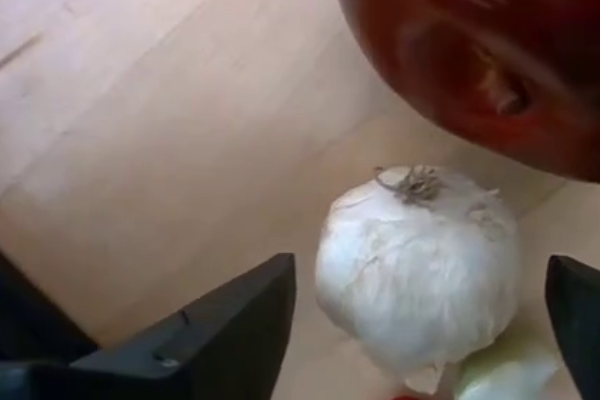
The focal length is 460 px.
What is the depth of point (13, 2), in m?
0.116
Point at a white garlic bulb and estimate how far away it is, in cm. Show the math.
Pixel: (419, 269)
Edges: (349, 190), (497, 337)
Size in pixels = √((497 − 349)² + (337 − 190)²) = 209 px
Real size ≈ 4.3 cm
Depth = focal length × real size ÷ size in pixels = 460 × 4.3 ÷ 209 = 9.5 cm
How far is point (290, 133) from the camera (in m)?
0.124
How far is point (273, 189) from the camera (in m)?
0.129
